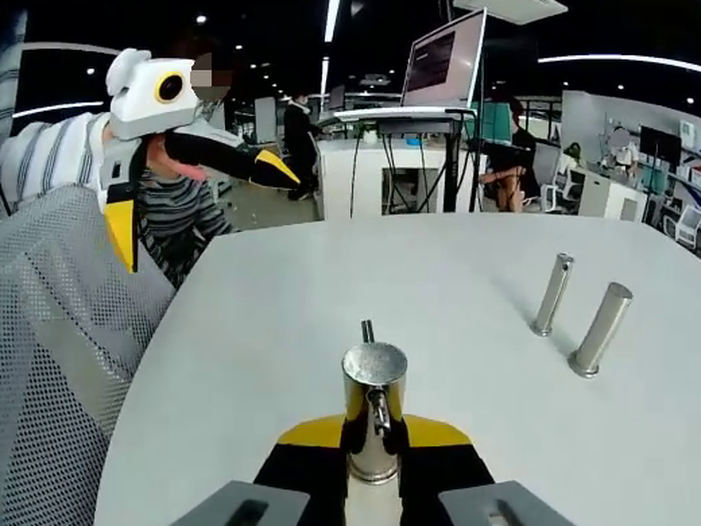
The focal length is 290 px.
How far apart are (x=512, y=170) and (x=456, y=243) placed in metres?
1.857

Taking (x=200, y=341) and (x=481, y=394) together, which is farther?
(x=200, y=341)

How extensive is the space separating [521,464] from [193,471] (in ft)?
0.534

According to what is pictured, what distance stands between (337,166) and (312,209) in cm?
139.7

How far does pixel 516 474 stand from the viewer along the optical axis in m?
0.090

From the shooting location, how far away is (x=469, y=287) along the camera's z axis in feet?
0.790

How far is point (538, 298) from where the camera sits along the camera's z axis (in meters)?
0.220

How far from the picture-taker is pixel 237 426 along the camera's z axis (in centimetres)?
12.6

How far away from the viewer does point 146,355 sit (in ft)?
0.565

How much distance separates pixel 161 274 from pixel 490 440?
313 mm

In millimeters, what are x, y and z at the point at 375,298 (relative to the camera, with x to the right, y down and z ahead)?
(20, 29, 232)

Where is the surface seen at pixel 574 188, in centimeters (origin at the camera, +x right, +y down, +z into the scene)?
(259.4, -96.0, 250.7)

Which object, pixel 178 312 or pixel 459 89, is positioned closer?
pixel 178 312

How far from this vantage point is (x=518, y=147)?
1.440 meters

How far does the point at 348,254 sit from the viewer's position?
1.013ft

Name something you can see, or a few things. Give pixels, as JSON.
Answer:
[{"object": "mesh chair", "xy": [33, 366]}]

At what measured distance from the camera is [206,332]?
198 millimetres

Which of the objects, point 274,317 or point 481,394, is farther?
point 274,317
